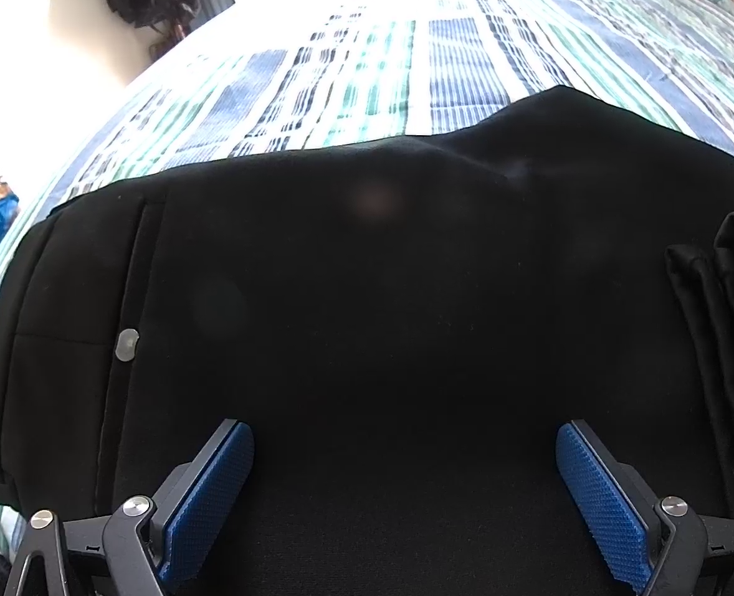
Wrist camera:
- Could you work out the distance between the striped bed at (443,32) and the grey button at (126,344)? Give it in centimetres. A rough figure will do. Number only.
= 40
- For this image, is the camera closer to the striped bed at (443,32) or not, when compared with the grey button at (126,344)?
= nope
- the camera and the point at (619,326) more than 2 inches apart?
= yep
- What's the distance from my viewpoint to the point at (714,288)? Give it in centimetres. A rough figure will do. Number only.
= 10
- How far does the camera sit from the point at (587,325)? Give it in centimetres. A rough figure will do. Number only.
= 11
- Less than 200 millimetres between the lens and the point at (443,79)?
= nope
